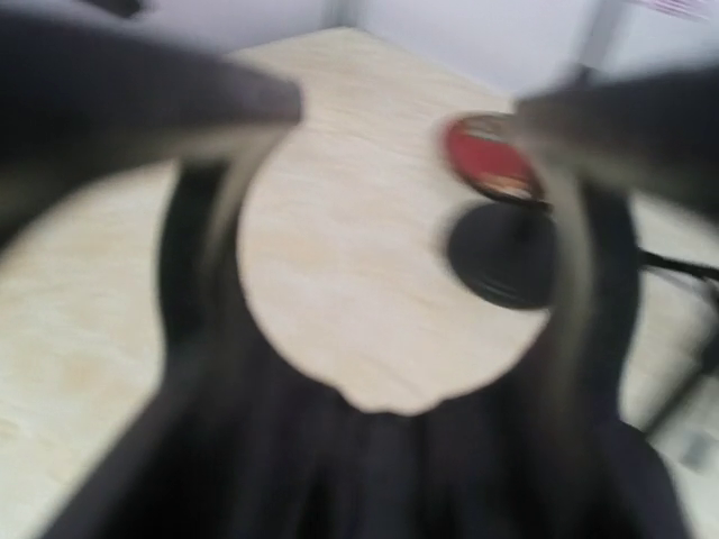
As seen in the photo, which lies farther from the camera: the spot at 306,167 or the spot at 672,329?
The spot at 306,167.
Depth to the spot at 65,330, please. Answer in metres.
0.31 m.
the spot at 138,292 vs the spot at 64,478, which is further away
The spot at 138,292.
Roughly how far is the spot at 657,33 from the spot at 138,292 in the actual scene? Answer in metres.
0.53 m.
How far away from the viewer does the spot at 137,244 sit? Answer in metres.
0.37 m.
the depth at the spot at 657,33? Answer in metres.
0.51 m.
